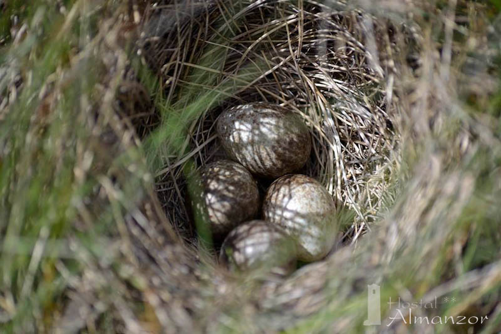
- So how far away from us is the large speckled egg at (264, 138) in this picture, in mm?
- I'd say 164 mm.
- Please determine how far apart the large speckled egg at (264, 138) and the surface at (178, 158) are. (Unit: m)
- I'd say 0.020 m.
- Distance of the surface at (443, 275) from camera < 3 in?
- No.
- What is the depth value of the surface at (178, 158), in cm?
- 16.8 cm, roughly.
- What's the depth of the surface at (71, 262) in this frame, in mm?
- Its depth is about 130 mm.
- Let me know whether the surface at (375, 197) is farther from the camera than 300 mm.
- No.
